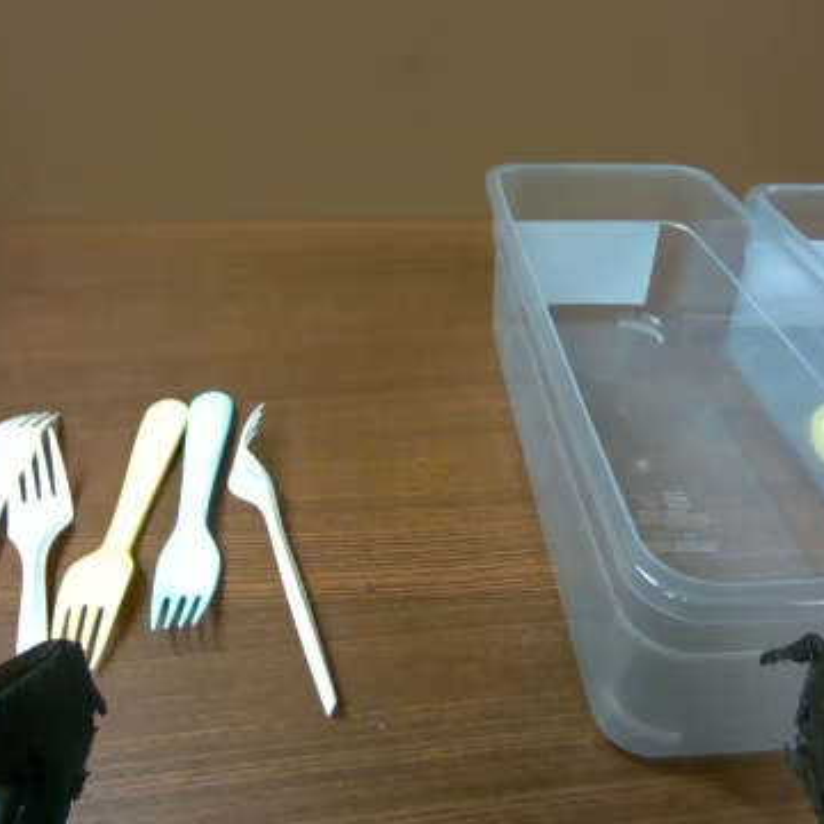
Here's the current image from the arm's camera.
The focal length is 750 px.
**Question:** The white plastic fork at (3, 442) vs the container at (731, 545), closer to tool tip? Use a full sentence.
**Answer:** Between the white plastic fork at (3, 442) and the container at (731, 545), the closer to the fingers is the container.

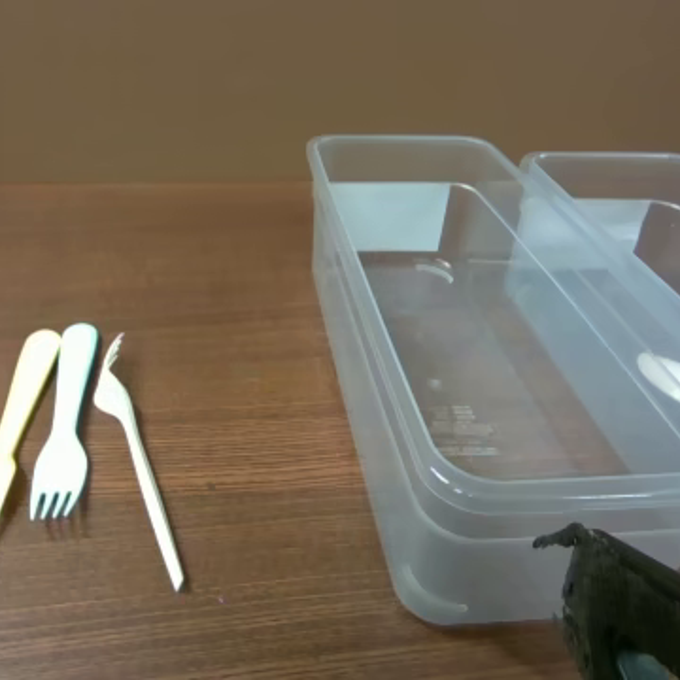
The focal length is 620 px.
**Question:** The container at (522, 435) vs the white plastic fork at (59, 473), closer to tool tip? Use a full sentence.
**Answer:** Between the container at (522, 435) and the white plastic fork at (59, 473), the closer to the fingers is the white plastic fork.

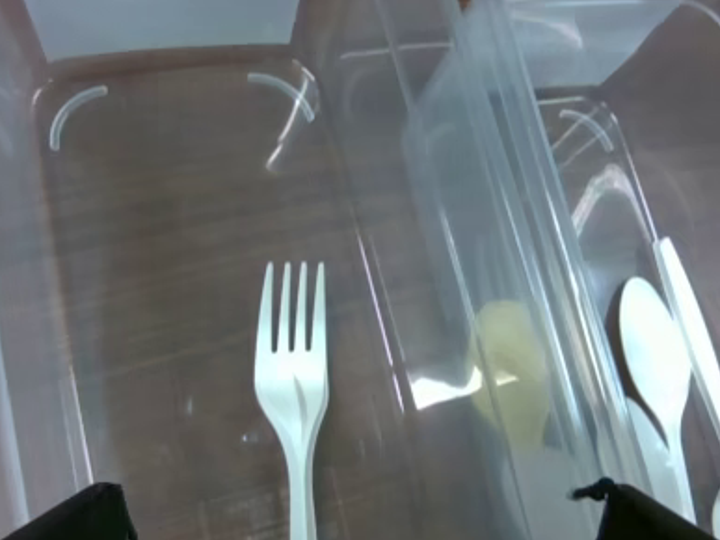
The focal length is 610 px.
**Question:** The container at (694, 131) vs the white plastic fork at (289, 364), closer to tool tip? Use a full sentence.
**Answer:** Between the container at (694, 131) and the white plastic fork at (289, 364), the closer to the fingers is the white plastic fork.

